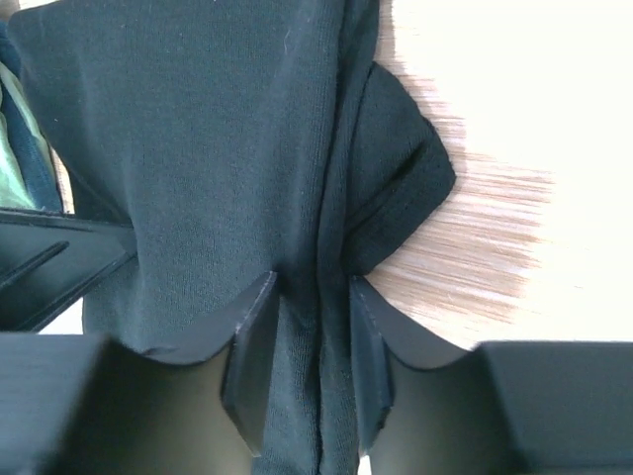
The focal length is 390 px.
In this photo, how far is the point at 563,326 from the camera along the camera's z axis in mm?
116

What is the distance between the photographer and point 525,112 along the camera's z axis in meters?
0.108

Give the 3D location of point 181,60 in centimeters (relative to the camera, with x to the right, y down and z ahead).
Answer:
(-5.6, -7.2, 15.6)

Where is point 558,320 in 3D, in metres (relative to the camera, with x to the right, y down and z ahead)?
(0.073, 0.025, 0.117)

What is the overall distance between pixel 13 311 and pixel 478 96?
20.0 centimetres

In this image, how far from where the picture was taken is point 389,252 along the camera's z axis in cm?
13.7

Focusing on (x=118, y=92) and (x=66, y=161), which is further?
(x=66, y=161)

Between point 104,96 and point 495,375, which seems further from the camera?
point 104,96

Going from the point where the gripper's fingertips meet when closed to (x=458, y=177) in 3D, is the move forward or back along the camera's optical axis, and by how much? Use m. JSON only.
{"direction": "back", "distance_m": 0.026}

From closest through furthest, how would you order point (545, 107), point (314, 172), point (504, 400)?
point (504, 400)
point (545, 107)
point (314, 172)

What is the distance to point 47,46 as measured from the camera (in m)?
0.188

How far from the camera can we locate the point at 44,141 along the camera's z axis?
0.269 m

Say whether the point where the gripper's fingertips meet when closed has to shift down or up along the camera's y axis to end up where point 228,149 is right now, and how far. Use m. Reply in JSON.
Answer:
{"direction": "up", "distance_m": 0.053}

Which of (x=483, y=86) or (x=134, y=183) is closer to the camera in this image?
(x=483, y=86)

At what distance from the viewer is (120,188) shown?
0.632 ft

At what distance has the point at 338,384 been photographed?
0.146 m

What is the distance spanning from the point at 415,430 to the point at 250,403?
4.5 cm

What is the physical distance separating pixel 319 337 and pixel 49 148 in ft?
0.823

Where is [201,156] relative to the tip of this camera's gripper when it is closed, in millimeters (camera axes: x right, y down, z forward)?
(-46, -52, 13)

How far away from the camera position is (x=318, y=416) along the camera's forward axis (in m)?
0.152

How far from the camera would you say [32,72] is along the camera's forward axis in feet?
0.648

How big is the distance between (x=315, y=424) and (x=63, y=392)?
13.6cm

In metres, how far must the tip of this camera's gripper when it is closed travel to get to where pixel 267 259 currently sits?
0.019

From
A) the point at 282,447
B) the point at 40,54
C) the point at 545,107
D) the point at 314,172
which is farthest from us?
the point at 40,54

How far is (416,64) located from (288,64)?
4.2cm

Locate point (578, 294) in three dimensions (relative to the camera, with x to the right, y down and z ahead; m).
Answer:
(0.076, 0.017, 0.112)
